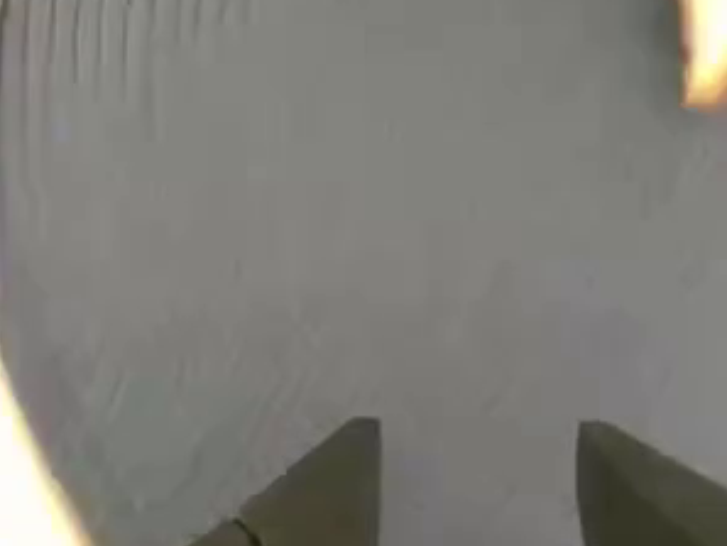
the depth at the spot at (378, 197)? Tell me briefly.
17.2 cm, roughly.
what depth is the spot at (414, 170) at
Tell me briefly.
Estimated at 17.4 cm.
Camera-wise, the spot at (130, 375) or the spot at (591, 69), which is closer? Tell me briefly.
The spot at (130, 375), I think.
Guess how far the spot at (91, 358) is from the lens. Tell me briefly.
Close to 15.9 cm.
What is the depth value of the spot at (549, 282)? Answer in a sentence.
The depth is 17.1 cm.
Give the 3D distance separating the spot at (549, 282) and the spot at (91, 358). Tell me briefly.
Roughly 9.6 cm in a straight line.
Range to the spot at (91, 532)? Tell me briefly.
Maybe 15.0 cm.
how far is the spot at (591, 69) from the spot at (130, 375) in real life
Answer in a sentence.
The distance is about 12.2 cm.
